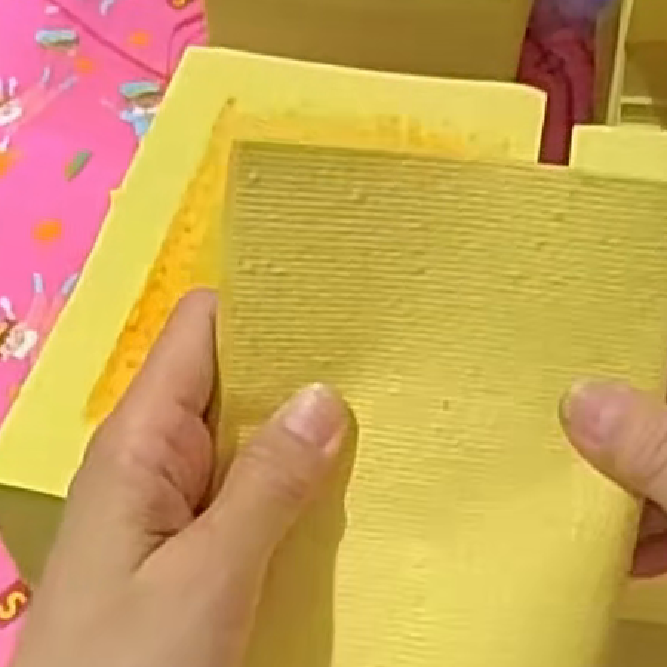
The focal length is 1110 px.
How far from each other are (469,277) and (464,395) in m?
0.031

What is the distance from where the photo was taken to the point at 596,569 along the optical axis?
0.279 m

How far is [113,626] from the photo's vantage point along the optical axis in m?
0.244

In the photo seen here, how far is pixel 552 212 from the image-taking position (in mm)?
273

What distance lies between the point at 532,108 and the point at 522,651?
0.854ft

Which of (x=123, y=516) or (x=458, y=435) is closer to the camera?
(x=123, y=516)

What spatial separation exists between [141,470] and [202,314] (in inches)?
1.70

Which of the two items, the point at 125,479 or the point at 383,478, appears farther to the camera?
the point at 383,478

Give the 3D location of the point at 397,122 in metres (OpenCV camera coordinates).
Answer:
(0.027, -0.089, 0.467)

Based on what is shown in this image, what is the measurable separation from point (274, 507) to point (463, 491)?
0.169ft

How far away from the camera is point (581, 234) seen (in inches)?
10.76

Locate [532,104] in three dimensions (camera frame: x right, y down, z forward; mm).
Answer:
(84, -97, 468)

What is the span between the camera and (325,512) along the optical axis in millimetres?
290

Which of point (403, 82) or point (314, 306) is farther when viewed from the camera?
point (403, 82)

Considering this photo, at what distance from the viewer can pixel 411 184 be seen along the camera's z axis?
0.275 metres

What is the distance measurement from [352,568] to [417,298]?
7.1 cm

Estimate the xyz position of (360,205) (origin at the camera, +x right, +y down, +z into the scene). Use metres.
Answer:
(0.007, -0.032, 0.275)

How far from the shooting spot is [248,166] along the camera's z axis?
266 millimetres

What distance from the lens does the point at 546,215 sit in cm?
27.4

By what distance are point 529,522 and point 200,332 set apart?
0.097 m

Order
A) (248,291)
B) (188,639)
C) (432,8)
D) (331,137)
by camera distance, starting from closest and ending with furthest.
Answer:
(188,639) → (248,291) → (331,137) → (432,8)

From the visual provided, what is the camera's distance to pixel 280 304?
0.917 ft

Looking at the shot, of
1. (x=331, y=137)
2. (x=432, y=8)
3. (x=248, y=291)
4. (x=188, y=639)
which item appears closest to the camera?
(x=188, y=639)
